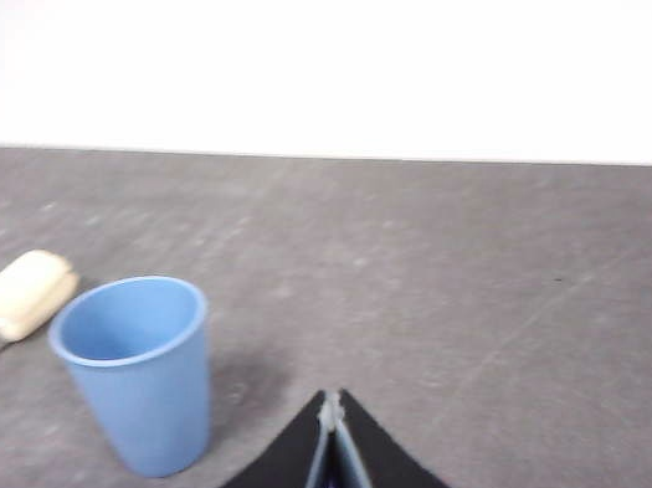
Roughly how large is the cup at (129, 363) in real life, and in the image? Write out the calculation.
Actual size ≈ 11.9 cm
Endpoints: (126, 280), (134, 471)
Size in the image = √((134 - 126)² + (471 - 280)²) = 191 px
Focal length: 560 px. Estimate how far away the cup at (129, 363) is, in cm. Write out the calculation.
Depth = focal length × actual size / size in the image = 560 × 11.9 / 191 = 34.9 cm
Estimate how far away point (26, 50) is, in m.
0.77
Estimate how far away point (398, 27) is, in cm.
66.0
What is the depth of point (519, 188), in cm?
66.1
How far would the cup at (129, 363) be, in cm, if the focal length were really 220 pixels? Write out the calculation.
Depth = focal length × actual size / size in the image = 220 × 11.9 / 191 = 13.7 cm
